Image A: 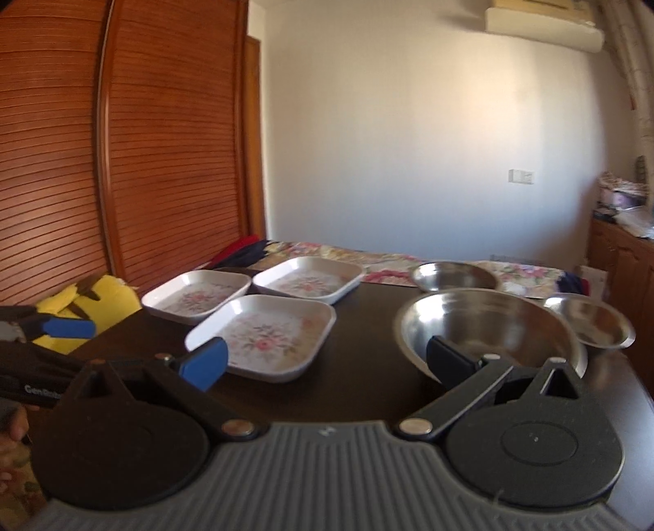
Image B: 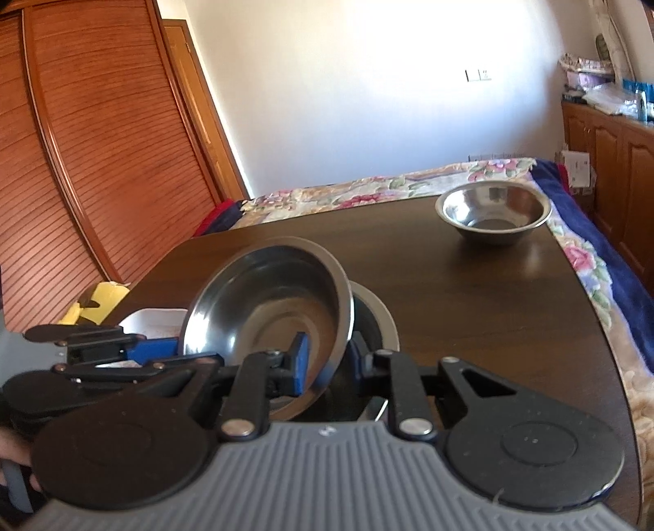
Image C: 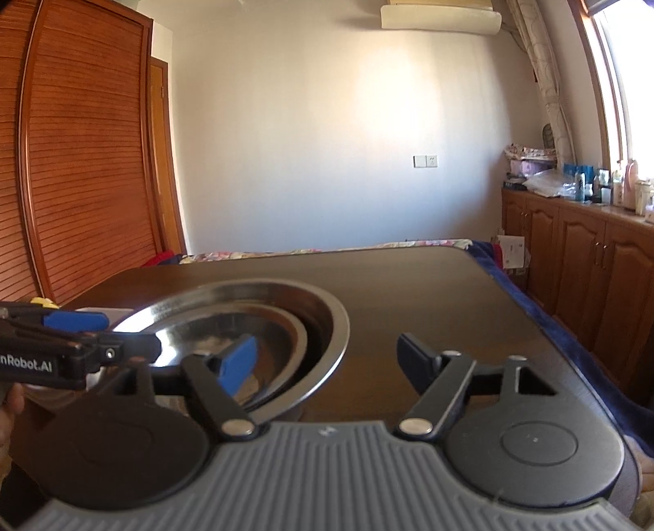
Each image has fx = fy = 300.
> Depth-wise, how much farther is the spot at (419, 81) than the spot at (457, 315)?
1497 millimeters.
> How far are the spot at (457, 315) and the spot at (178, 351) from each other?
235 millimeters.
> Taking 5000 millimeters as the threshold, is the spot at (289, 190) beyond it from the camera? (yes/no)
No.
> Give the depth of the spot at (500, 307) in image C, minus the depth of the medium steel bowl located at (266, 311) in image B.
70 millimeters.
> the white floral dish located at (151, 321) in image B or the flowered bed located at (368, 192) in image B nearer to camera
The white floral dish.
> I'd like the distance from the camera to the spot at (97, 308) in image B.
676 millimeters.
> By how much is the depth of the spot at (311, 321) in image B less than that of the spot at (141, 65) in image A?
495 millimeters.
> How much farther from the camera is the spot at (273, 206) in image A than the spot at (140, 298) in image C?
2024 millimeters.
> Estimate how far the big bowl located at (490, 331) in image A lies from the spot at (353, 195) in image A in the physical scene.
1950 millimeters.
